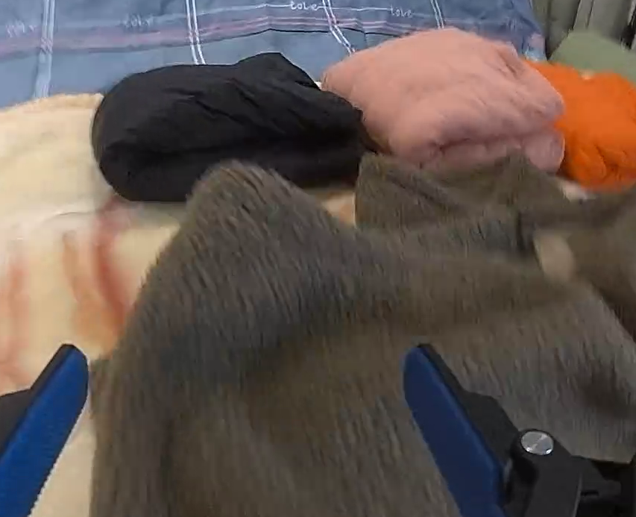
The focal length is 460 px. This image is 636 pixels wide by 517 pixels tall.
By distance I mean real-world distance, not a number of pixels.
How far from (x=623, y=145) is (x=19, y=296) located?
64.8 cm

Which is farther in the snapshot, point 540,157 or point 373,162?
point 540,157

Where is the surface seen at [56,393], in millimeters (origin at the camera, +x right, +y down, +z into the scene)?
(-57, 32, 88)

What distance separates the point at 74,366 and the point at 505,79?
1.647ft

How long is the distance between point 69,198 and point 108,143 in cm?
9.6

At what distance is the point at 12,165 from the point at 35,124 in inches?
4.64

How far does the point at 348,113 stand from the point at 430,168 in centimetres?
9.7

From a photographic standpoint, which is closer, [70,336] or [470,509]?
[470,509]

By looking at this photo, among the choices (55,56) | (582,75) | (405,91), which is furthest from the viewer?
(55,56)

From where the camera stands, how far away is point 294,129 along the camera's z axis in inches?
15.09

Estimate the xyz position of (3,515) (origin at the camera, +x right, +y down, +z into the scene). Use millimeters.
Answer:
(-51, 46, 56)

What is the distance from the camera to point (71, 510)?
192 millimetres

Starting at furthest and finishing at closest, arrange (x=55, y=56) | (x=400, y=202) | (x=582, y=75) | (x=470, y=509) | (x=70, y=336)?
(x=55, y=56), (x=582, y=75), (x=400, y=202), (x=70, y=336), (x=470, y=509)

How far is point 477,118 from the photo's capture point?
1.417 ft

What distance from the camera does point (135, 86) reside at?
381mm

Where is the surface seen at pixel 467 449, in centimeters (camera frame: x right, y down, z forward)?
(3.1, 3.8, 8.3)

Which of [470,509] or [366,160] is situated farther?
[366,160]

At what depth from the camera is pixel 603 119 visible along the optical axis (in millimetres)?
496

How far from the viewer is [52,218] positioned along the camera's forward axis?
349 mm

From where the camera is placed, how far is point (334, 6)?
0.957 metres

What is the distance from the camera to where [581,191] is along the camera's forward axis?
46.9cm

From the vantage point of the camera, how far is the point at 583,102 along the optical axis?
0.526m
